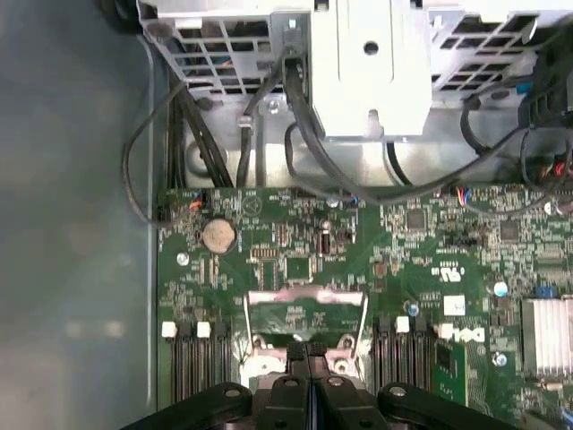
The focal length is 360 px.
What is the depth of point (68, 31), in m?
0.138
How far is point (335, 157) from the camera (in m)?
0.238
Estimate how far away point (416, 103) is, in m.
0.142
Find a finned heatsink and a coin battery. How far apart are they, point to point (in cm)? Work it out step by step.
Finned heatsink: pixel (548, 332), depth: about 20.7 cm
Coin battery: pixel (219, 235), depth: about 21.7 cm
Gap in the image plane: about 20.3 cm
Depth gap = 21.7 - 20.7 = 1.0 cm
Total distance = sqrt(gap in the image plane^2 + depth gap^2) = sqrt(20.3^2 + 1.0^2) = 20.3 cm
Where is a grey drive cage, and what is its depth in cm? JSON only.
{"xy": [367, 73], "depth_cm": 14.3}
